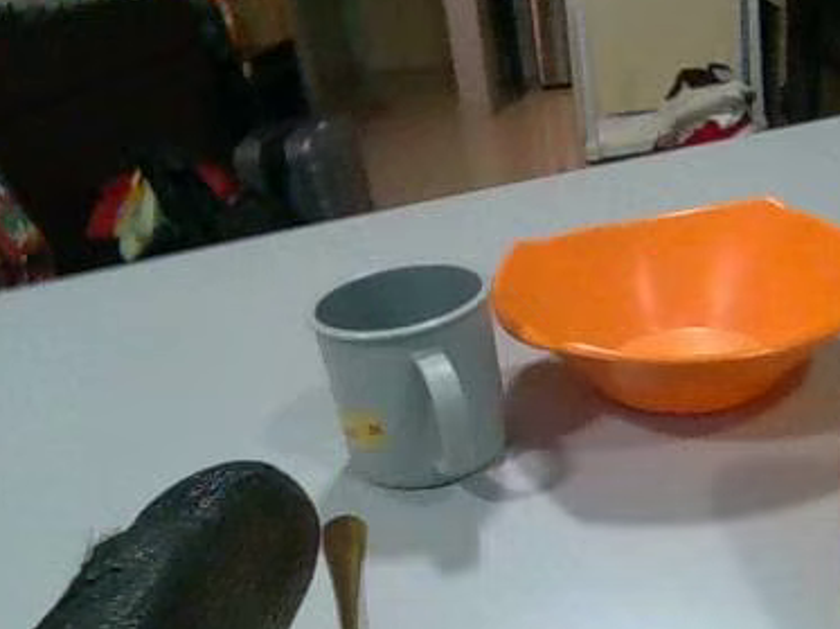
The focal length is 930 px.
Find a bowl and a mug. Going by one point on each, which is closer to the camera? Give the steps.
Bowl: at (690, 309), depth ≈ 49.5 cm
Mug: at (406, 334), depth ≈ 36.9 cm
Compare the depths: 36.9 < 49.5
Answer: mug
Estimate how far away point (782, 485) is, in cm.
37.9
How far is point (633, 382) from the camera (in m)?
0.41
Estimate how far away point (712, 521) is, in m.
0.37
